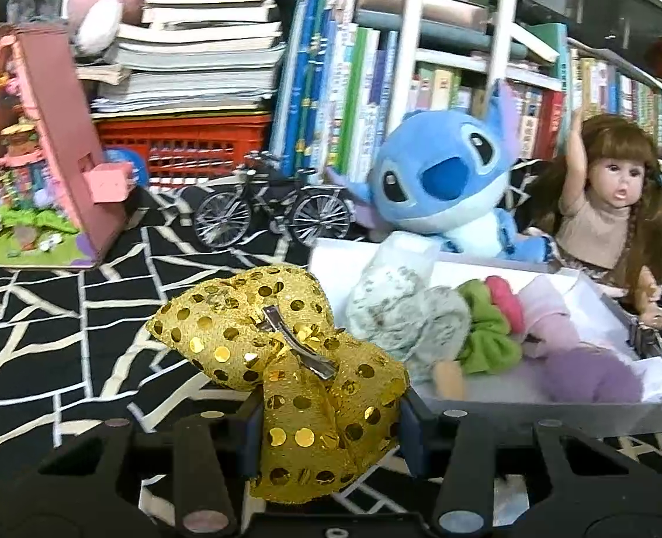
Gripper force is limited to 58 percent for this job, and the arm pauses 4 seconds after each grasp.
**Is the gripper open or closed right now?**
The gripper is partly open, with its jaws on either side of a shiny fabric item.

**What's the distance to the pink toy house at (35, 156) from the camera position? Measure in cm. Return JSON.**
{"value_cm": 34.5}

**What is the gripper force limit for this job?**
The gripper force is limited to 58 percent.

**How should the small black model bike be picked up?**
Grip it gently by its frame and avoid squeezing the thin wheel spokes.

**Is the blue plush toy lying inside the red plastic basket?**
No, it isn't.

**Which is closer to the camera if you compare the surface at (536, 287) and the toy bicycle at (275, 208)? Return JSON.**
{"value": "surface at (536, 287)"}

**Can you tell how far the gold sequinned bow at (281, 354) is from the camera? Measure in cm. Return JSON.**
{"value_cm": 15.3}

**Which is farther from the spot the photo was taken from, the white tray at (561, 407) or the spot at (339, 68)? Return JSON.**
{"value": "spot at (339, 68)"}

